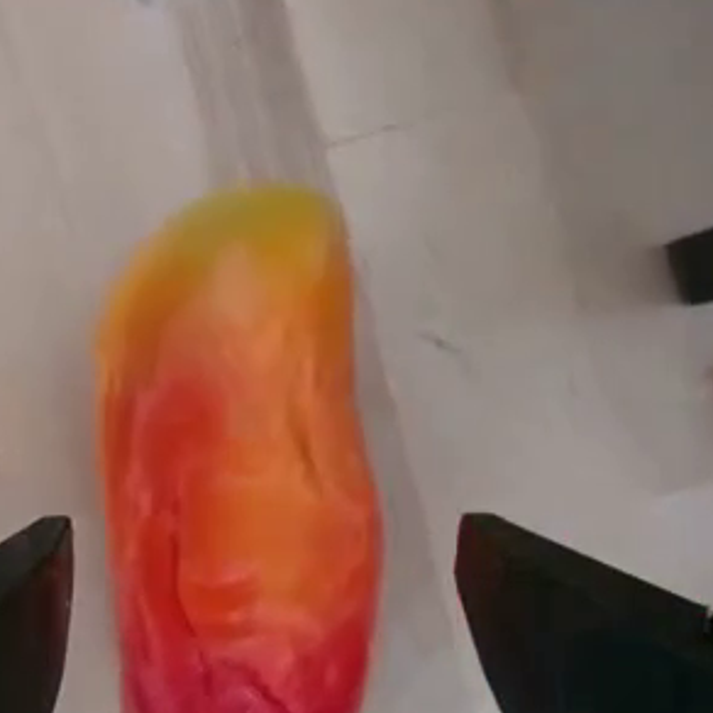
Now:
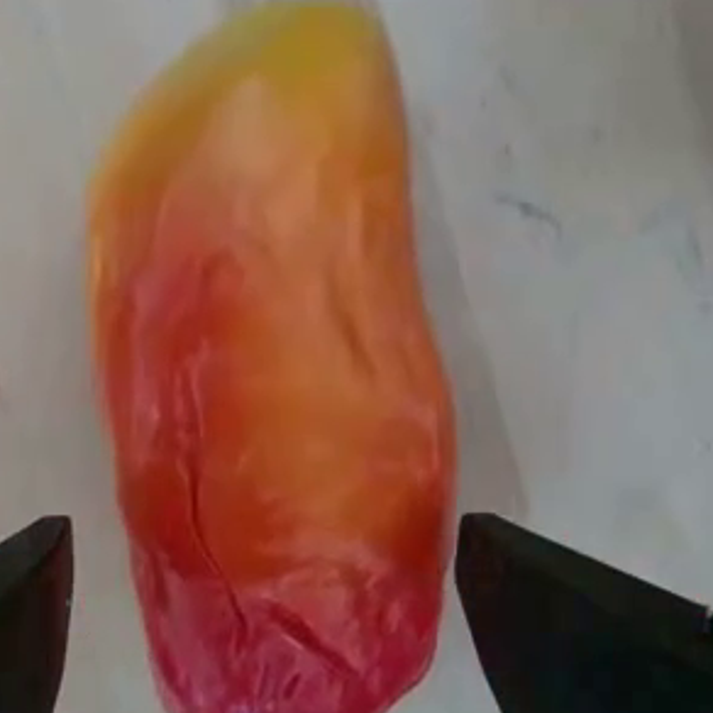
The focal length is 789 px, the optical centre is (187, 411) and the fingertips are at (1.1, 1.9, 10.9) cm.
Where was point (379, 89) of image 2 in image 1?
[333, 260]
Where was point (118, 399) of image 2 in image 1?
[115, 486]
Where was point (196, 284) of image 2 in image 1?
[186, 401]
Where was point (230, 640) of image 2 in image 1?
[197, 691]
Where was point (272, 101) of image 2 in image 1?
[252, 264]
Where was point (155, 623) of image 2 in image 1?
[133, 675]
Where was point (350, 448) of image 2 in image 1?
[301, 538]
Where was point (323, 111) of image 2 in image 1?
[290, 275]
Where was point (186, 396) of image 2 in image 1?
[173, 489]
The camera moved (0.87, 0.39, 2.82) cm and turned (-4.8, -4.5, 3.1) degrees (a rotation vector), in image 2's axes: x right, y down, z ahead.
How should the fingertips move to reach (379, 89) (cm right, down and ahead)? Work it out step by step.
Same point in image 1: (333, 260)
Lens distortion: small
With the camera's turn undone = (333, 260) rotated by (4.8, 4.5, -3.1) degrees = (391, 177)
Disparity in y = 177 - 89 = 88 px
Pixels from centre = 177 - 411 = -234 px
Depth = (focal length * move down - pixels from centre * move ahead) / disparity = (789 * 0.39 - (-234) * 2.82) / 88 = (307.71 - (-659.88)) / 88 = 967.59 / 88 = 11.0 cm
Right of the camera = (x - centre x) * depth / focal length = (379 - 187) * 11.0 / 789 = 2.7 cm
Down from the camera = (y - centre y) * depth / focal length = (89 - 411) * 11.0 / 789 = -4.5 cm
Offset = (right, down, depth) - fingertips = (2.7, -4.5, 11.0) - (1.1, 1.9, 10.9) = (1.6, -6.4, 0.1) cm
Between the fingers? no
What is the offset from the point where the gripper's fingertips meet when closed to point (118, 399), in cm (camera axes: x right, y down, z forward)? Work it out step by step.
Same point in image 1: (115, 486)
Lens distortion: small
With the camera's turn undone = (115, 486) rotated by (4.8, 4.5, -3.1) degrees = (180, 422)
Disparity in x = 180 - 118 = 62 px
Pixels from centre = 180 - 187 = -7 px
Depth = (focal length * move right - pixels from centre * move ahead) / disparity = (789 * 0.87 - (-7) * 2.82) / 62 = (686.43 - (-19.74)) / 62 = 706.17 / 62 = 11.4 cm
Right of the camera = (x - centre x) * depth / focal length = (118 - 187) * 11.4 / 789 = -1.0 cm
Down from the camera = (y - centre y) * depth / focal length = (399 - 411) * 11.4 / 789 = -0.2 cm
Offset = (right, down, depth) - fingertips = (-1.0, -0.2, 11.4) - (1.1, 1.9, 10.9) = (-2.1, -2.1, 0.5) cm
Between the fingers? maybe
